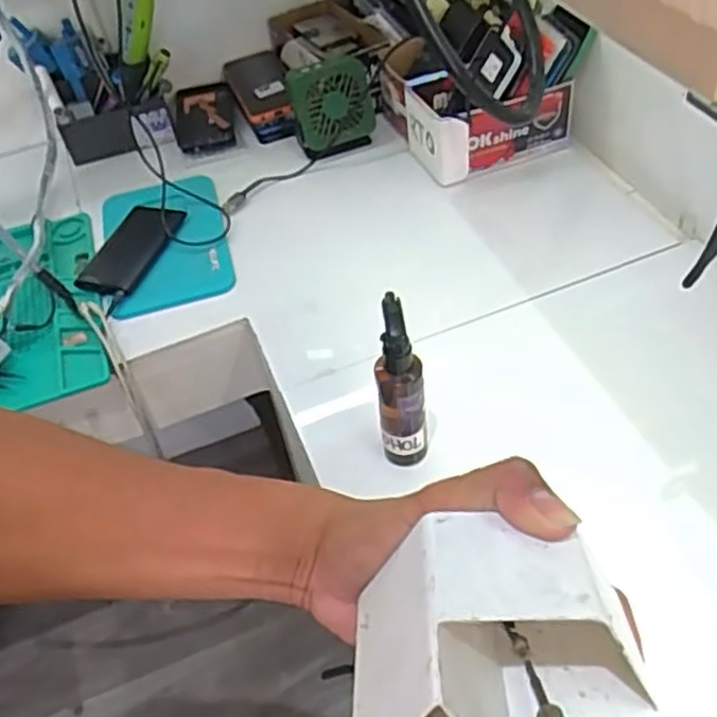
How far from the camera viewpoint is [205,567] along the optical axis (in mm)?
353

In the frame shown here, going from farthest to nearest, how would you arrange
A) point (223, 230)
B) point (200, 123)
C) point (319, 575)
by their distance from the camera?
point (200, 123) > point (223, 230) > point (319, 575)

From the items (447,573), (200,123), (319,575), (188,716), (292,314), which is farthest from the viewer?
(188,716)

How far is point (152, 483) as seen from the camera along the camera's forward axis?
0.36m

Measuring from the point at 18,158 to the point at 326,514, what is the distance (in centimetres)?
91.1

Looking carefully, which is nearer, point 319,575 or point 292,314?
point 319,575

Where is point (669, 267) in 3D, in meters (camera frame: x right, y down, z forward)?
(0.322, -0.094, 0.760)

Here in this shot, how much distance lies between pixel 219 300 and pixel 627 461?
44.1cm

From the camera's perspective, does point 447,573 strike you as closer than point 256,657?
Yes

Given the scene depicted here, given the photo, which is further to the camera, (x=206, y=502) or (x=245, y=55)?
(x=245, y=55)

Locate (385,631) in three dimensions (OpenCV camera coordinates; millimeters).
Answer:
(10, 101, 280)

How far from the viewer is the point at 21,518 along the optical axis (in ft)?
1.15

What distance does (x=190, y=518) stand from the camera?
355mm

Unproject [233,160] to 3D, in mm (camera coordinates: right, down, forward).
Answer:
(-161, -256, 977)

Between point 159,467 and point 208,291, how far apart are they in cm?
47.1

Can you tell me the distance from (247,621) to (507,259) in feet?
2.89

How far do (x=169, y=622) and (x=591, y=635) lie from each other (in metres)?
1.25

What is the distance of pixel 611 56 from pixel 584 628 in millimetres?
714

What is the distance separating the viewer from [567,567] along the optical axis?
0.27 metres

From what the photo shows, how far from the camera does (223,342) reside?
2.661 ft

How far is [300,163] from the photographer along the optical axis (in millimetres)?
966

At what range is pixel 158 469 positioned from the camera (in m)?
0.37

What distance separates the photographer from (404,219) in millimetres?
870
